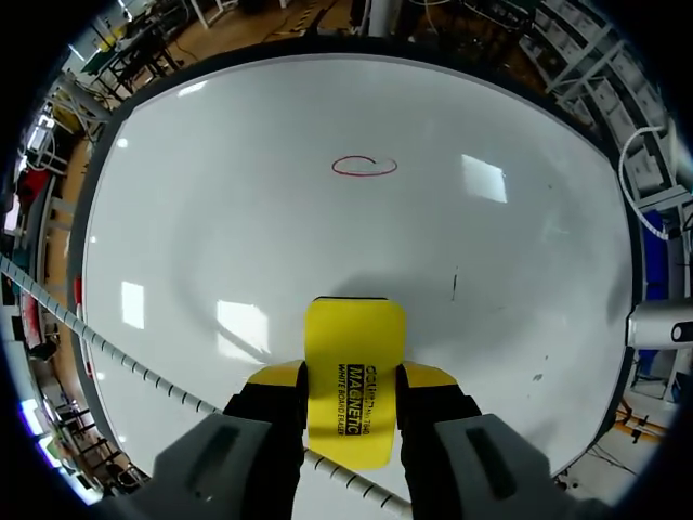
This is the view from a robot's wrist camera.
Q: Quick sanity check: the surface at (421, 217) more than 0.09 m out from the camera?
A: yep
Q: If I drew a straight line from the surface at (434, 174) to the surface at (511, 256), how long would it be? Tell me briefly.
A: Estimated: 0.092 m.
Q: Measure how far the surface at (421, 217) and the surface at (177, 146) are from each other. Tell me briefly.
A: 0.245 m or so.
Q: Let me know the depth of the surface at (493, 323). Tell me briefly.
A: Close to 0.151 m.
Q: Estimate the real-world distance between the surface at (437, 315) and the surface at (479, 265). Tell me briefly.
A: Approximately 0.050 m.
